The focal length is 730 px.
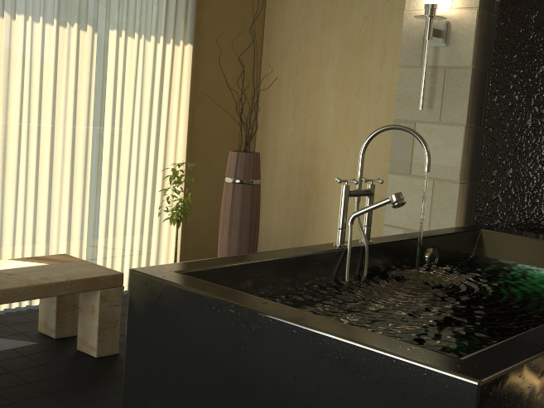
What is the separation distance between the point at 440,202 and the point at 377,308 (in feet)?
6.25

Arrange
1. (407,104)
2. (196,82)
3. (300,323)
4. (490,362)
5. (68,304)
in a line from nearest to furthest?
(490,362) < (300,323) < (68,304) < (407,104) < (196,82)

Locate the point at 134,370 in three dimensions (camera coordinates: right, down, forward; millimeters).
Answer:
(-385, 466, 2061)

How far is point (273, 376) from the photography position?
5.60ft

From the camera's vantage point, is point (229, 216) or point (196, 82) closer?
point (229, 216)

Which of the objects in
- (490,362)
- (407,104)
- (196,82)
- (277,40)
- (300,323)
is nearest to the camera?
(490,362)

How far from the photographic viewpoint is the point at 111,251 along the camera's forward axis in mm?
4586

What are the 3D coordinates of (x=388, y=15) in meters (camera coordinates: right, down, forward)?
(0.74, -1.19, 4.63)

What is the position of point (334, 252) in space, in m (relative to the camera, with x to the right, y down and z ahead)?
(0.22, 0.17, 2.62)

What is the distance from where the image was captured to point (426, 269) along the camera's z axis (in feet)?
9.75

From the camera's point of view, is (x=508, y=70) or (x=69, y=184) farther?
(x=69, y=184)

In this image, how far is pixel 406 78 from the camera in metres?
4.19

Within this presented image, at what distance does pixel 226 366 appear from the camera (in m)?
1.81

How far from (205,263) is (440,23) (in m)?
2.42

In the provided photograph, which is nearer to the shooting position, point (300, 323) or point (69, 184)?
point (300, 323)

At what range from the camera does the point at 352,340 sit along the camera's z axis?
1.55m

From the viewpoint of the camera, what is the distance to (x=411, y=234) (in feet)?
10.2

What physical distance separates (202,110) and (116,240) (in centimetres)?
109

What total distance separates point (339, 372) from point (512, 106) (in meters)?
2.62

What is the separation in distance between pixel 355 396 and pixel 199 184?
12.0 ft

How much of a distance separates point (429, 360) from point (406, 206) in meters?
2.82

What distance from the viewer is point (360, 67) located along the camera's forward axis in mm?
4785

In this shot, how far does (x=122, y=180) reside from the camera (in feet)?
14.9
